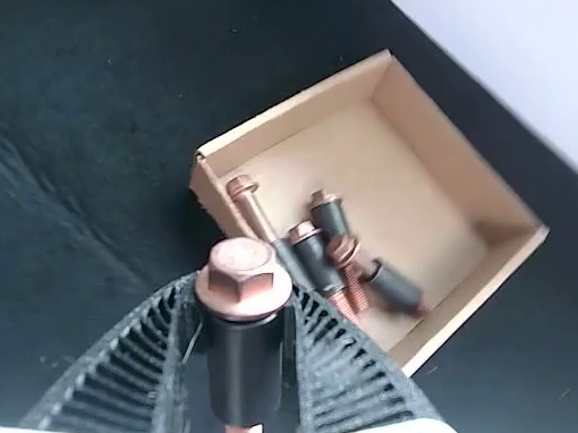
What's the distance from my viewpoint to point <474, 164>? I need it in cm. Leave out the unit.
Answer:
33.9
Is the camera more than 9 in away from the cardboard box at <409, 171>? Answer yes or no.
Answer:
Yes.
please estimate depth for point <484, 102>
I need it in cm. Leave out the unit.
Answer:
43.7
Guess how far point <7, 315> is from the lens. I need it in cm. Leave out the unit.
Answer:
25.9
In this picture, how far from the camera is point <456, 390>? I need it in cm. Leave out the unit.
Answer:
32.4
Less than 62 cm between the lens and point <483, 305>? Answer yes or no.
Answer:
Yes.
